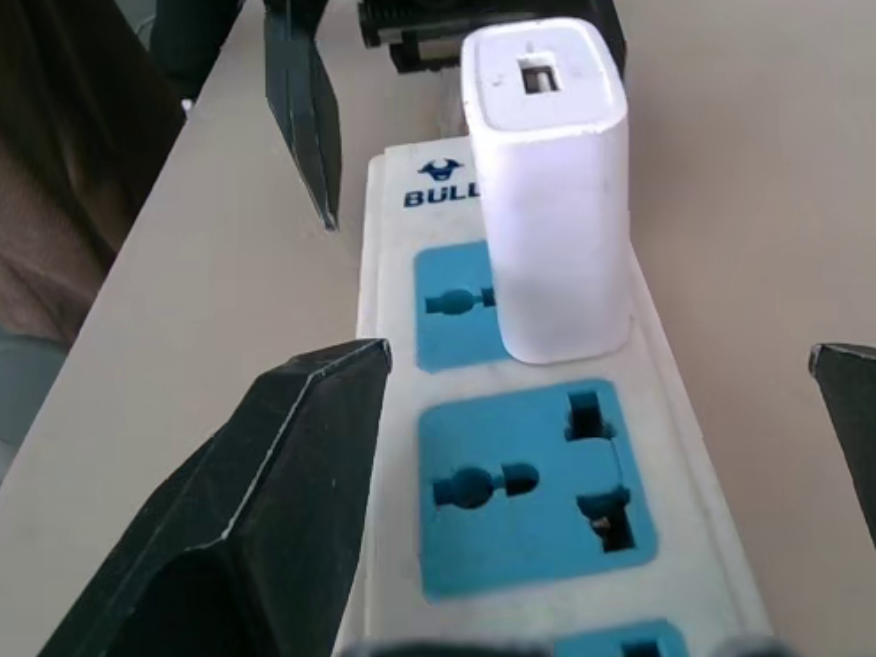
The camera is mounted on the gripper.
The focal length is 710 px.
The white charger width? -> around 1 in
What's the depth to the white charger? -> around 4 in
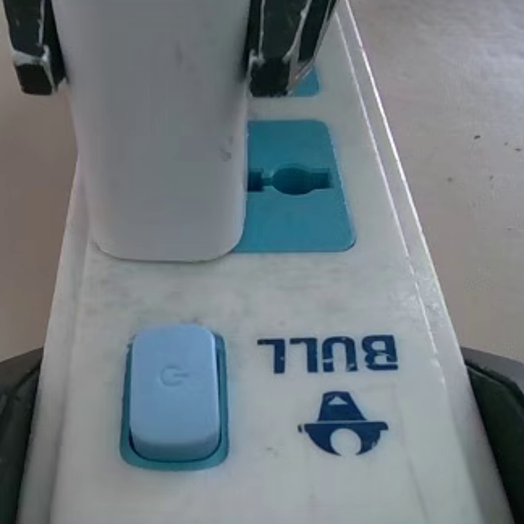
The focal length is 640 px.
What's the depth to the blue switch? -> around 3 in
